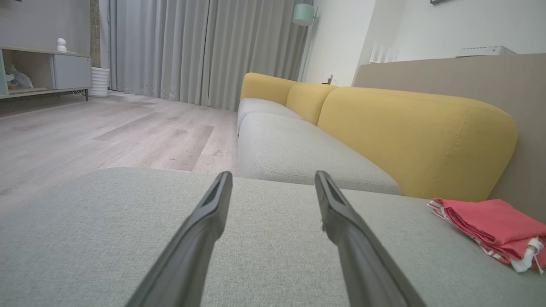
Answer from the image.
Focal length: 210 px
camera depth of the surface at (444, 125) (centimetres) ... 67.5
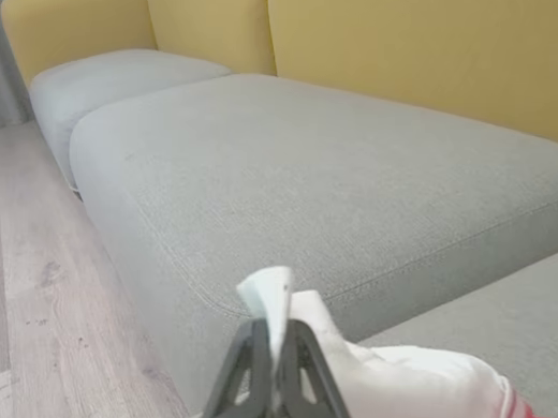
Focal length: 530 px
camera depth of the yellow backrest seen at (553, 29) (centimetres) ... 74.7
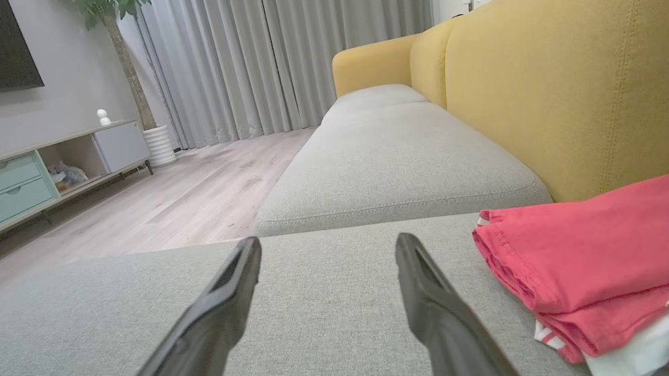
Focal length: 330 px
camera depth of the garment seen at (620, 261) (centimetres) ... 20.8
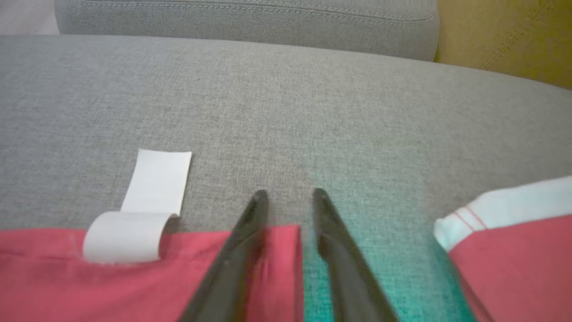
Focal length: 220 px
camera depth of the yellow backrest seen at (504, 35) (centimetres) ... 25.9
